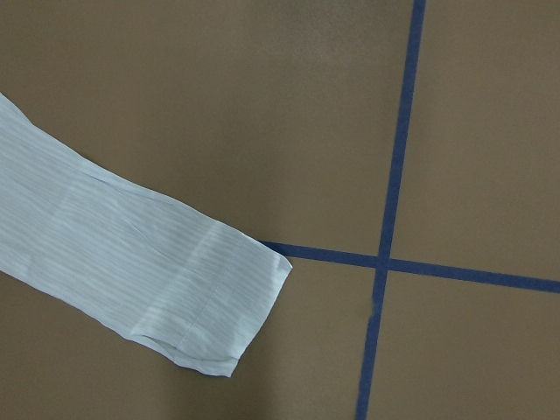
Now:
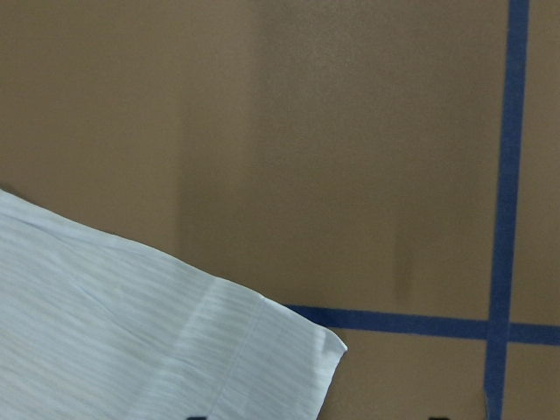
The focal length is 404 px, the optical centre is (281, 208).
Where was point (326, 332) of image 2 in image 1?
[281, 256]
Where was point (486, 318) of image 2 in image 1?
[376, 255]
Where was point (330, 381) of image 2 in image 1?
[281, 287]
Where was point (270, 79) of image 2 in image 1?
[258, 101]
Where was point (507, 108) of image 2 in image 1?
[397, 131]
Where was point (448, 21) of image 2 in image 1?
[367, 75]
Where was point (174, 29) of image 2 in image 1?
[200, 65]
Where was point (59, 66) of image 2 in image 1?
[125, 82]
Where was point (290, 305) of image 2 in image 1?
[259, 240]
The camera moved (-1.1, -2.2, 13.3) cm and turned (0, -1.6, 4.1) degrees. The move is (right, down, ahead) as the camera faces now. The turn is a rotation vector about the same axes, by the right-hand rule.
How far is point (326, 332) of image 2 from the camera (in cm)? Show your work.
Same point in image 1: (281, 256)
Lens distortion: small
With the camera's turn undone = (281, 256) rotated by (0, 1.6, -4.1) degrees = (296, 255)
Parallax in y = 255 - 332 = -77 px
Pixels from centre = 255 - 208 = 47 px
Depth = (focal length * move down - pixels from centre * move ahead) / parallax = (404 * (-2.2) - 47 * 13.3) / (-77) = (-888.8 - 625.1) / (-77) = -1513.9 / (-77) = 19.7 cm
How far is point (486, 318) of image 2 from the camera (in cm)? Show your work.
Same point in image 1: (376, 255)
Lens distortion: small
With the camera's turn undone = (376, 255) rotated by (0, 1.6, -4.1) degrees = (391, 248)
Parallax in x = 391 - 486 = -95 px
Pixels from centre = 391 - 281 = 110 px
Depth = (focal length * move right - pixels from centre * move ahead) / parallax = (404 * (-1.1) - 110 * 13.3) / (-95) = (-444.4 - 1463) / (-95) = -1907.4 / (-95) = 20.1 cm
